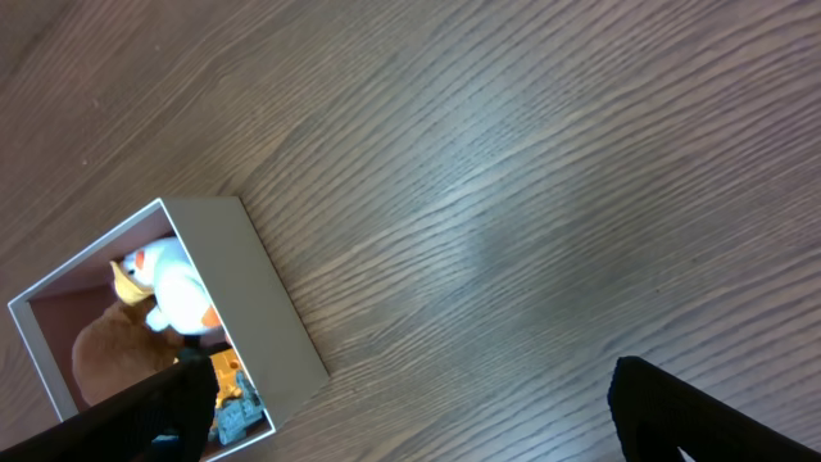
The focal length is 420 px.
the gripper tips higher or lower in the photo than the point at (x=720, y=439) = Higher
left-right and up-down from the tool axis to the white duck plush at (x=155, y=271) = Left 214 mm / down 107 mm
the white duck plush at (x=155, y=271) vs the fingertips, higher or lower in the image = Higher
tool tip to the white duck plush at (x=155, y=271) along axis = 231 mm
